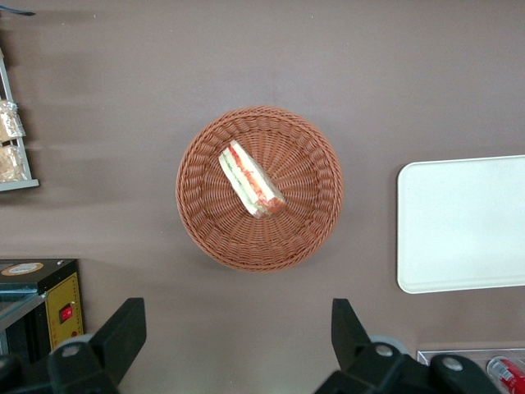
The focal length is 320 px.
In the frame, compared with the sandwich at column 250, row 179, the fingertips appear lower.
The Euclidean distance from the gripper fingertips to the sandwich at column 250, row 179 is 36cm.
